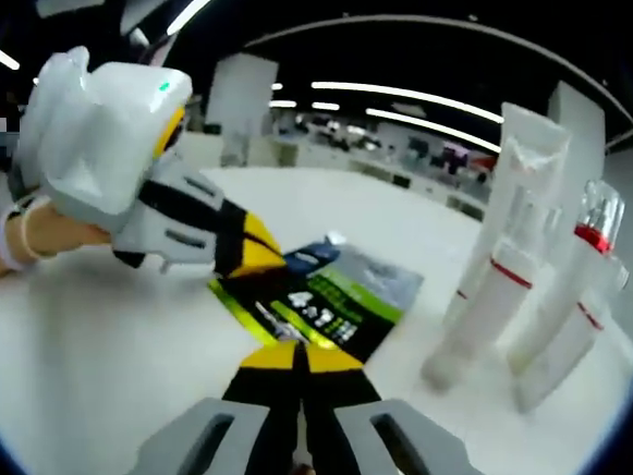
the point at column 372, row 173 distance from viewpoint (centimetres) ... 266
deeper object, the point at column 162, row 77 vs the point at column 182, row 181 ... point at column 182, row 181
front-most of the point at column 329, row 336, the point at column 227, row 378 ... point at column 227, row 378
